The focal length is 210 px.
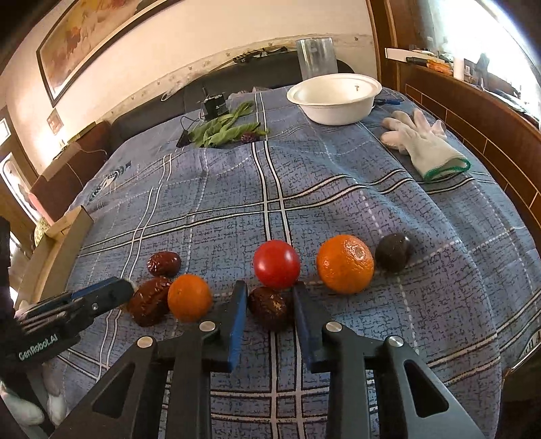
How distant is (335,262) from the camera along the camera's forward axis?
0.353 feet

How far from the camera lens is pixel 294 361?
99 millimetres

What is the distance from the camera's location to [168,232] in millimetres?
196

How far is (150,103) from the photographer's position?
1112mm

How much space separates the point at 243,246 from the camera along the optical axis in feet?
0.533

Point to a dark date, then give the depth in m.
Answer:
(269, 306), 0.110 m

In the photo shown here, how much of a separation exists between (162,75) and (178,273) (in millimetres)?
1714

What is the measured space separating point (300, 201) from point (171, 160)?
0.228 meters

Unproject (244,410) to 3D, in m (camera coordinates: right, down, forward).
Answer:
(-0.013, 0.099, 0.084)

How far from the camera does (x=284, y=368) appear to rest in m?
0.098

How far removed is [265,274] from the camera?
11.7 centimetres

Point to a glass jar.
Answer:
[316,57]

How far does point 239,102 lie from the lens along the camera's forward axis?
467 mm

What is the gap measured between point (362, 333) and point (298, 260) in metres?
0.059

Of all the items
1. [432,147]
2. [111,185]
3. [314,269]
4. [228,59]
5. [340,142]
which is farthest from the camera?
[228,59]

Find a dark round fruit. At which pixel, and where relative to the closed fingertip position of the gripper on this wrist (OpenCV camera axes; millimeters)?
(394, 252), offset (77, -24, -18)

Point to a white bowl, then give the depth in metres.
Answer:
(334,98), 0.296 metres

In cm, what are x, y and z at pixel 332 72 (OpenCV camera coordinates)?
(13.1, -32.5, 31.2)

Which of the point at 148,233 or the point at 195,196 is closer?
the point at 148,233

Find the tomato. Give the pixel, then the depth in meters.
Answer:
(276, 263), 0.116 meters

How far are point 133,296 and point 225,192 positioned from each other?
13.9 cm

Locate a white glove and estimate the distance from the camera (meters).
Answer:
[422, 145], 0.167 meters

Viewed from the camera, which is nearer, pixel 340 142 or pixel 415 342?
pixel 415 342
